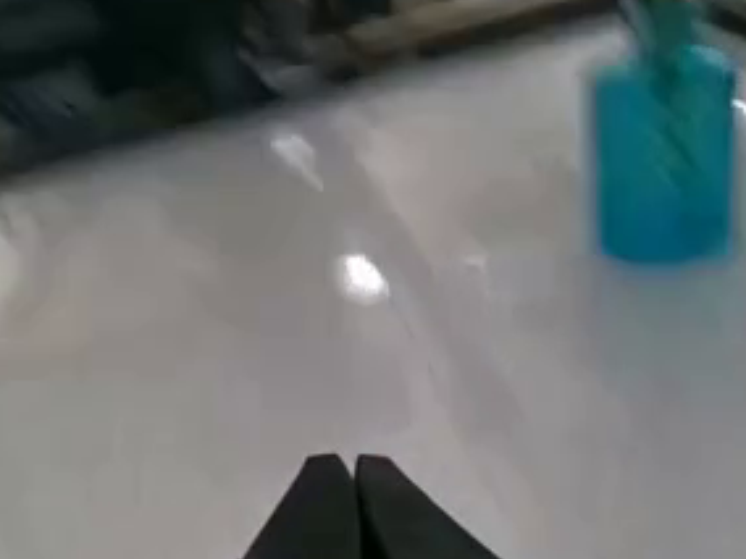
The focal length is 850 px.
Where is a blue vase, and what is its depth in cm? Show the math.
Position in the image: (665, 90)
Endpoints: (664, 11), (664, 261)
Size in pixels = 261 - 11 = 250 px
True size ≈ 10.7 cm
Depth = focal length · true size / size in pixels = 850 · 10.7 / 250 = 36.4 cm
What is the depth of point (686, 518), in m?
0.27
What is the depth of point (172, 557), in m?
0.31
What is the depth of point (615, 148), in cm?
37.2
